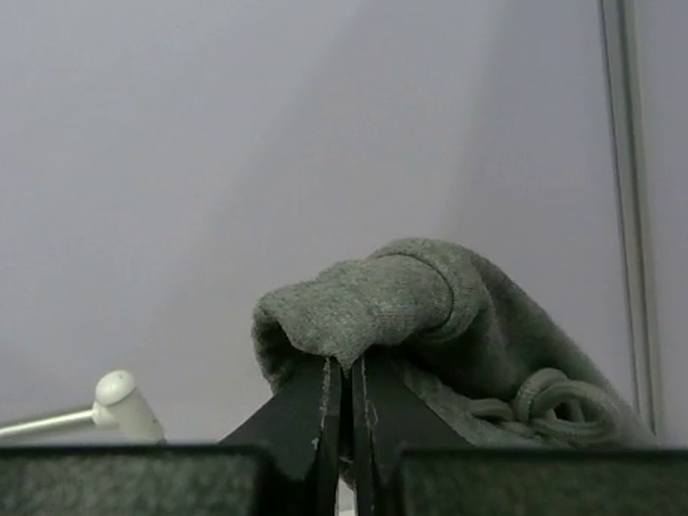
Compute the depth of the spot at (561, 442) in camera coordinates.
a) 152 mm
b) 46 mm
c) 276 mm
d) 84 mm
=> a
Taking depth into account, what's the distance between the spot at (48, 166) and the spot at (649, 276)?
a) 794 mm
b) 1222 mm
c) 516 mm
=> a
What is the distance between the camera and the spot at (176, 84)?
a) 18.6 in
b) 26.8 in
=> b
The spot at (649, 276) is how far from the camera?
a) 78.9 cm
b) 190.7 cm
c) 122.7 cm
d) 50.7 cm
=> a
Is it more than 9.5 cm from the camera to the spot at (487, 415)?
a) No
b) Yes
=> b
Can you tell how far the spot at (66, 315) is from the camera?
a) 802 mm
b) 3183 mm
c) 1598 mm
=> a
